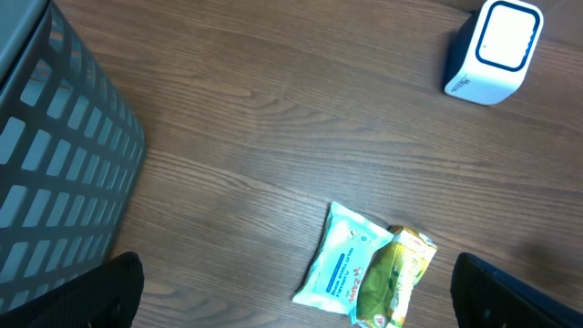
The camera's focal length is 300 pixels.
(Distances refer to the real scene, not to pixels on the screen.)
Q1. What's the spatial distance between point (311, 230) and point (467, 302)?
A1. 32 cm

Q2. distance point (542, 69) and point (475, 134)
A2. 18 cm

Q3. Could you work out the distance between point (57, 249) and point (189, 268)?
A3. 16 cm

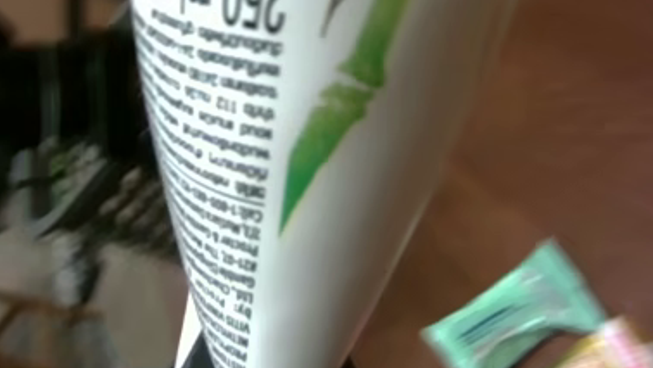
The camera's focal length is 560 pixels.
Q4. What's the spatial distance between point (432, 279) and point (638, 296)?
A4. 18 cm

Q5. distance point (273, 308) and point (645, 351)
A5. 42 cm

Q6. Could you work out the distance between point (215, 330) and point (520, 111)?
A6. 58 cm

